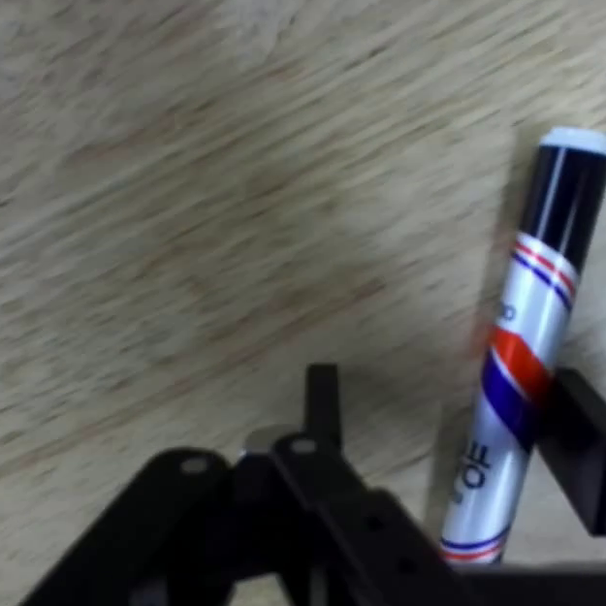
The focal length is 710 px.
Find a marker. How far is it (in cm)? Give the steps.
Pixel: (527, 314)
Edge pixels: (488, 336), (556, 355)
Apparent size = √((556 − 488)² + (355 − 336)²) = 71 px
Actual size ≈ 1.5 cm
Distance = focal length × actual size / apparent size = 710 × 1.5 / 71 = 15.0 cm
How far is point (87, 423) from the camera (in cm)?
17.0
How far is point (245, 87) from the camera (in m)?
0.156
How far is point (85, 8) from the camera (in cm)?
15.2
